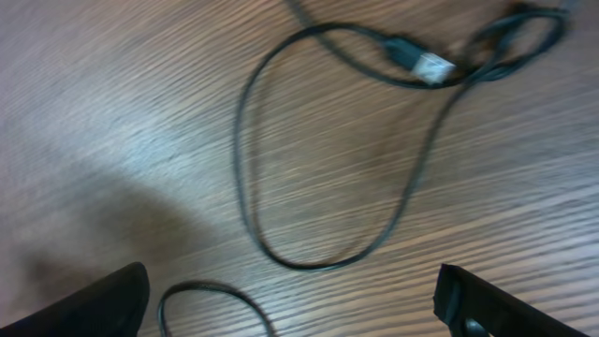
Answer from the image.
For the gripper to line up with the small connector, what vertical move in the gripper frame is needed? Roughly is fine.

0.05 meters up

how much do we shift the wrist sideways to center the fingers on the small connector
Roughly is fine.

0.07 meters right

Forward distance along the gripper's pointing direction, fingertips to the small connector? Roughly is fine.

0.08 meters

